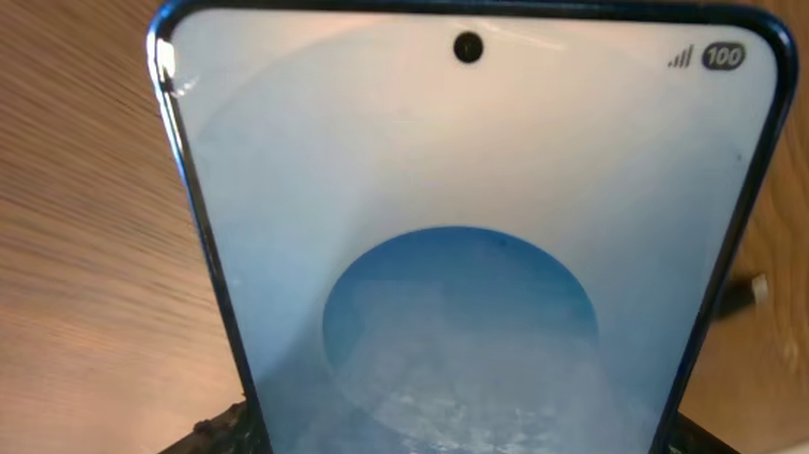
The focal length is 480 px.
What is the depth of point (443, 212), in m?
0.06
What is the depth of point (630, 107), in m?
0.06
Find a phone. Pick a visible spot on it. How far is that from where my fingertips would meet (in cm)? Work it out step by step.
Where the fingertips would meet: at (464, 432), depth: about 9.5 cm
Phone: at (472, 167), depth: about 6.1 cm
Ahead = object depth - fingertip depth = 6.1 - 9.5 = -3.4 cm
Right of the fingertips: about 0.1 cm
Down from the fingertips: about -4.6 cm
Straight-line distance = sqrt(ahead^2 + right^2 + down^2) = sqrt((-3.4)^2 + 0.1^2 + (-4.6)^2) = 5.7 cm
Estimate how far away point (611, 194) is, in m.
0.06
